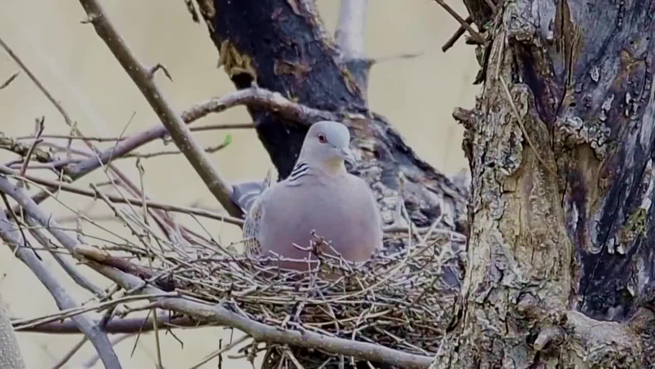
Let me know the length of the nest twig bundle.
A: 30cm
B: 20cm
A
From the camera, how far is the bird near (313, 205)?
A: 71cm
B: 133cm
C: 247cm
B
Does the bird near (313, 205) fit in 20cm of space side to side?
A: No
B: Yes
B
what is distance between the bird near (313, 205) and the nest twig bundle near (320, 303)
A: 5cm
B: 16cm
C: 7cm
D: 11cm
B
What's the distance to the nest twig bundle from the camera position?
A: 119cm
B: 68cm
A
